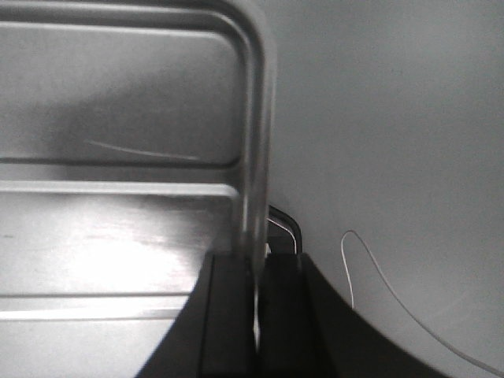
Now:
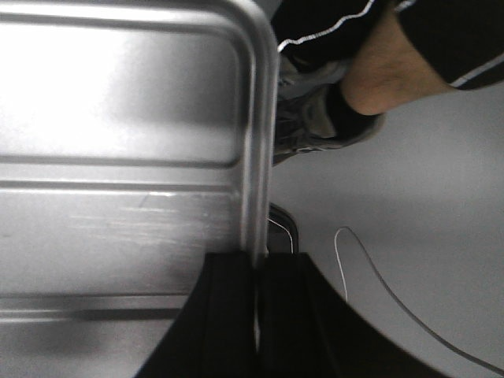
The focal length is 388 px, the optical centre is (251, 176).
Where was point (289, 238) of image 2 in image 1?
[292, 239]
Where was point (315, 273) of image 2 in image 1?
[314, 273]
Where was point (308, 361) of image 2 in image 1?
[306, 359]
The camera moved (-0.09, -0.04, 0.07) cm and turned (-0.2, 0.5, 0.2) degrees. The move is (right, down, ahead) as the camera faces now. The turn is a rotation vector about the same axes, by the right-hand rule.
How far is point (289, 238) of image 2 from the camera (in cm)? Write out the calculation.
Same point in image 1: (292, 239)
Lens distortion: small
With the camera's turn undone = (292, 239) rotated by (0.2, -0.5, -0.2) degrees = (289, 237)
Disparity in y = 237 - 238 = -1 px, too small to triangulate
Estimated depth ≈ 92.0 cm
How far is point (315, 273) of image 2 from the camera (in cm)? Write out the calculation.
Same point in image 1: (314, 273)
Lens distortion: small
With the camera's turn undone = (314, 273) rotated by (0.2, -0.5, -0.2) degrees = (311, 271)
Disparity in x = 311 - 315 = -4 px, too small to triangulate
Estimated depth ≈ 10.2 cm
